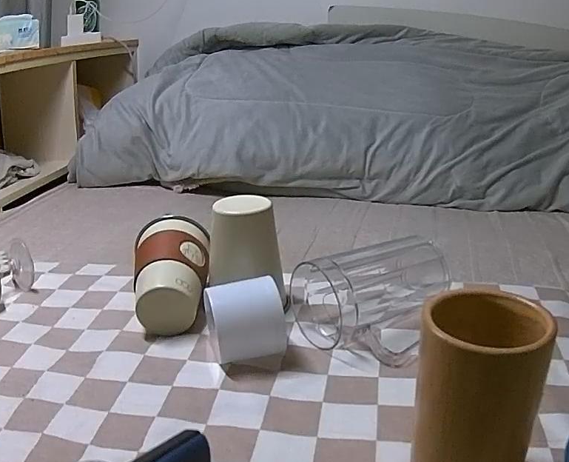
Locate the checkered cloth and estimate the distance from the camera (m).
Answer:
(306, 413), 0.375 m

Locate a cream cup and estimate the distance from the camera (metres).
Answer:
(247, 239), 0.491 metres

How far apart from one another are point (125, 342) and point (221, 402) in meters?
0.133

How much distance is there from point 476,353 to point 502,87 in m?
1.102

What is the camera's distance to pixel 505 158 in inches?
42.43

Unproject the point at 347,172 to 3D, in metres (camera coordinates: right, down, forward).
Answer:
(0.126, -0.119, 1.116)

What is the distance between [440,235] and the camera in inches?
36.35

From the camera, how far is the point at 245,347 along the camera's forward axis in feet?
1.382

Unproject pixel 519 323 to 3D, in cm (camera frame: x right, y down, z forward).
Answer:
(12.8, 5.0, 27.8)

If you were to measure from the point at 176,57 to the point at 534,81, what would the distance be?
0.894 m

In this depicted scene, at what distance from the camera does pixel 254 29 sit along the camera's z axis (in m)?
1.374

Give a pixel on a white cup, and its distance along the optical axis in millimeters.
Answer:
[243, 320], 418 millimeters

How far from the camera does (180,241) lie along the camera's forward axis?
1.701ft

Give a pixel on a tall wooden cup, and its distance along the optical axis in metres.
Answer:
[480, 402], 0.244 metres

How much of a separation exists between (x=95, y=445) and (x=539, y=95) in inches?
46.24

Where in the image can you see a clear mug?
(373, 291)

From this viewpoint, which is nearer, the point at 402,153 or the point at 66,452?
the point at 66,452

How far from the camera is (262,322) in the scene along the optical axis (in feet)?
1.376

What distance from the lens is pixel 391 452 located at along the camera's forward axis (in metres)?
0.332

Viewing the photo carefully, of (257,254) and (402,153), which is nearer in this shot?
(257,254)

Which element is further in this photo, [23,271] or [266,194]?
[266,194]

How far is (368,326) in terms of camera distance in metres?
0.444

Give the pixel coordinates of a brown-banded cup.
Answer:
(169, 272)
